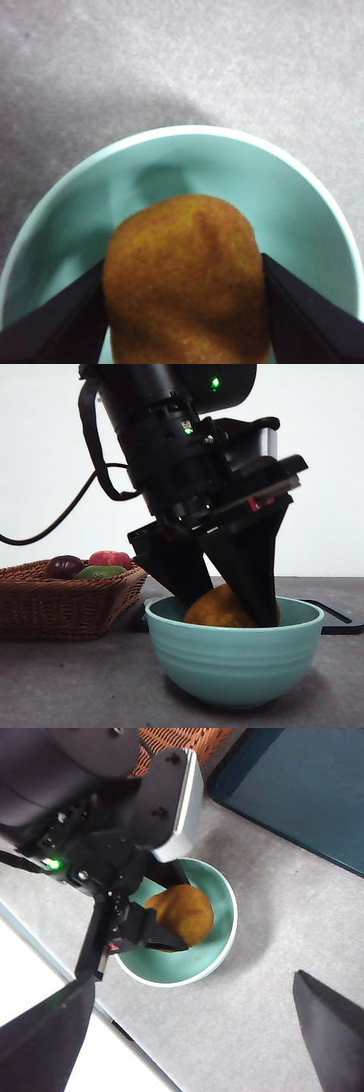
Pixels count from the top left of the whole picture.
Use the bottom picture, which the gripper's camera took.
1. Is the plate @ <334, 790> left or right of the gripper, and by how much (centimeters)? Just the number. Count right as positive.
14.5
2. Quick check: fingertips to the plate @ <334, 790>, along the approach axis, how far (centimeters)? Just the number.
29.1
